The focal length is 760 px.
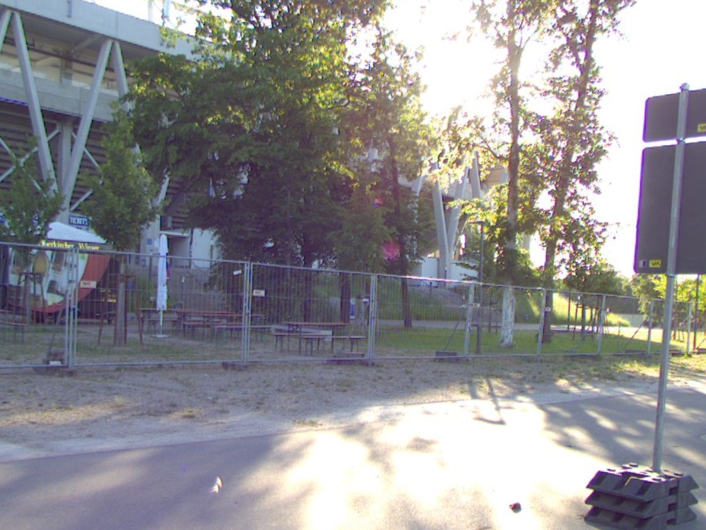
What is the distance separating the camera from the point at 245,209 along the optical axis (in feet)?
97.7

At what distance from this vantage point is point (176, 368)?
13.3 meters

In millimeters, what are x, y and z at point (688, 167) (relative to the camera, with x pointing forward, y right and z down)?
(5664, 2342, -646)

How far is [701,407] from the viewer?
490 inches

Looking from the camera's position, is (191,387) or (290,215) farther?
(290,215)

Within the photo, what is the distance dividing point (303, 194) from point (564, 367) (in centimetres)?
1465

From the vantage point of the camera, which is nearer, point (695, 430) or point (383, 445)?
point (383, 445)

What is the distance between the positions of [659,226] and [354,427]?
4.04m

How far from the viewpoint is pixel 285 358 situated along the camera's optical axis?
1674cm

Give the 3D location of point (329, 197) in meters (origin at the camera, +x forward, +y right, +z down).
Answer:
(35.06, -1.16, -2.92)

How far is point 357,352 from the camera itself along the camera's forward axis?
19729 mm

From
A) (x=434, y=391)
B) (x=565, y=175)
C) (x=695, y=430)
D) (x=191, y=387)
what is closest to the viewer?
(x=695, y=430)

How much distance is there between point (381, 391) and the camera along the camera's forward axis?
11.8 meters

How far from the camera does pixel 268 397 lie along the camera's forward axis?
1026 centimetres

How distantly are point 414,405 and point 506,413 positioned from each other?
1246 millimetres

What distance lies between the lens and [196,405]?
30.5ft

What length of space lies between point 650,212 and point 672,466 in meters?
3.14

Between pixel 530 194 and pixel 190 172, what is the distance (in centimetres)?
1364

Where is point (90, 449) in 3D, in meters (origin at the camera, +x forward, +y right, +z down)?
(6.42, -2.33, 1.57)

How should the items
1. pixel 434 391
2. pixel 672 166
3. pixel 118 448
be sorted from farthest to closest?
pixel 434 391
pixel 118 448
pixel 672 166

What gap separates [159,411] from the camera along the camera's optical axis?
28.4ft

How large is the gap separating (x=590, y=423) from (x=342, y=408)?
3243 mm

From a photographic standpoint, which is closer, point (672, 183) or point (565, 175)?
point (672, 183)
